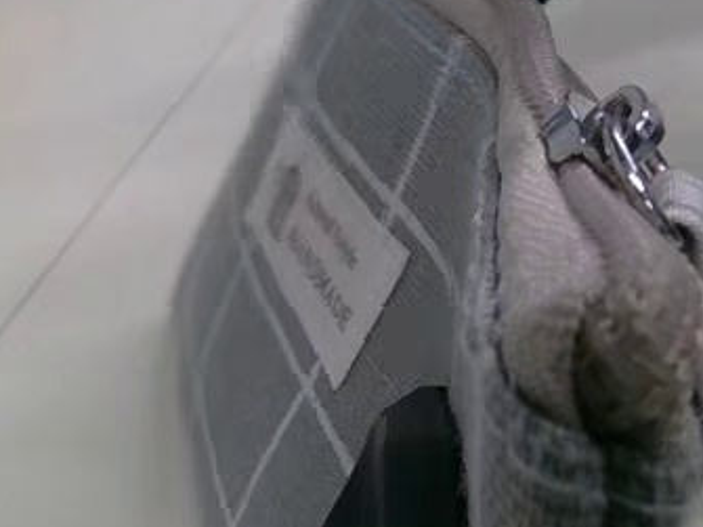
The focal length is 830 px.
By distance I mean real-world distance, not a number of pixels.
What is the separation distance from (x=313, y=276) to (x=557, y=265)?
7.8cm

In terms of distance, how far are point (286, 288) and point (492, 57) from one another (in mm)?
62

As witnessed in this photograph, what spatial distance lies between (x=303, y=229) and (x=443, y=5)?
46 mm

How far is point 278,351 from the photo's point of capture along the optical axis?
0.147 m

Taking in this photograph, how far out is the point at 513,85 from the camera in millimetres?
93

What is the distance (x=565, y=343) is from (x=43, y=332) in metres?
0.248

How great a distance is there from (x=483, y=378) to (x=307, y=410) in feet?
0.246

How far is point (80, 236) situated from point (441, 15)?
0.234 metres

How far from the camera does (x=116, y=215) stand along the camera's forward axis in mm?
326

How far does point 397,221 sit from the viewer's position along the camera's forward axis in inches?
4.65

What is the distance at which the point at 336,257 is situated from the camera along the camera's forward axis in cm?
13.2

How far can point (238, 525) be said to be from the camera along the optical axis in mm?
155

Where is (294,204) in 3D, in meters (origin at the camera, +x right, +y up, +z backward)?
(-0.010, 0.010, -0.153)

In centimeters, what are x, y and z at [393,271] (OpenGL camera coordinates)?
(0.6, -0.1, -11.6)

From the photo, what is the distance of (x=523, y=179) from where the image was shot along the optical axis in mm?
76

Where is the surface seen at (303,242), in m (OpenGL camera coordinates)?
(-0.008, 0.003, -0.145)

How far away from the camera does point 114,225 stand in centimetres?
31.9

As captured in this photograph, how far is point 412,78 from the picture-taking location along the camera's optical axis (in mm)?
123
